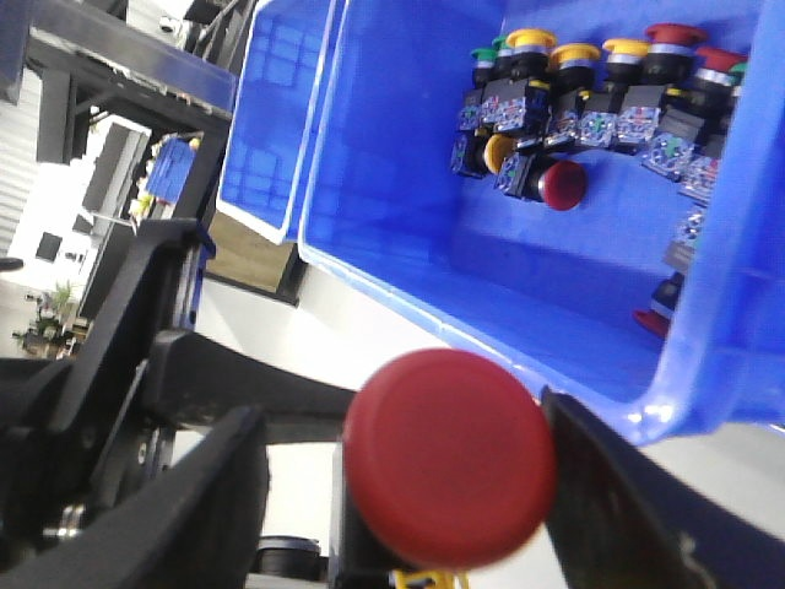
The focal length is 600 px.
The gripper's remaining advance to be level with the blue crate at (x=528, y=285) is 0.38m.
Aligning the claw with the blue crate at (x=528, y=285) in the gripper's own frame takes 0.11m right and 0.11m down.
